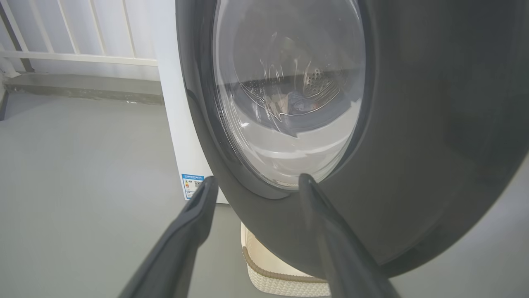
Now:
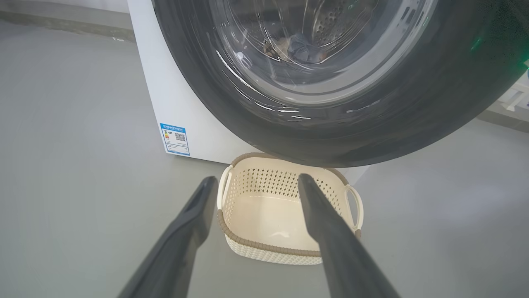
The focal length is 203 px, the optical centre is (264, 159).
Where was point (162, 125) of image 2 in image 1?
[183, 175]
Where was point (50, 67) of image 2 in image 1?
[72, 131]
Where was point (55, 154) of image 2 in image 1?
[82, 210]
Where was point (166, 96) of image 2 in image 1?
[188, 150]
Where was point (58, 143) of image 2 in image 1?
[84, 199]
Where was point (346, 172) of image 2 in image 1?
hidden
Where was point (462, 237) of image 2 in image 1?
[472, 252]
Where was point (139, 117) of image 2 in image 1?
[156, 169]
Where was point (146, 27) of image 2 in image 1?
[175, 99]
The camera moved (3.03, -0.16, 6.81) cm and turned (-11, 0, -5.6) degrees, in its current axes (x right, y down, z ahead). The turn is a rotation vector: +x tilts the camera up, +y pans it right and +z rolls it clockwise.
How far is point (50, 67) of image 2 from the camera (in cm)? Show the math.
Match in image 1: (72, 131)
Lens distortion: too large to triangulate
Depth ≈ 85.5 cm
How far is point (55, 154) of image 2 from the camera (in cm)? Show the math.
Match in image 1: (82, 210)
Lens distortion: too large to triangulate
Depth ≈ 57.0 cm
